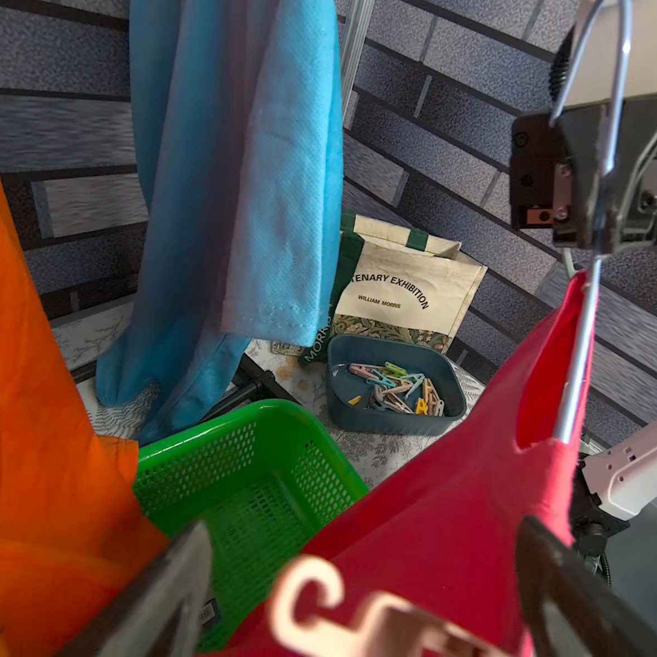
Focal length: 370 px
Q: Report fingertip-to-green basket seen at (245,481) range.
A) 4 inches B) 17 inches C) 36 inches D) 8 inches
A: B
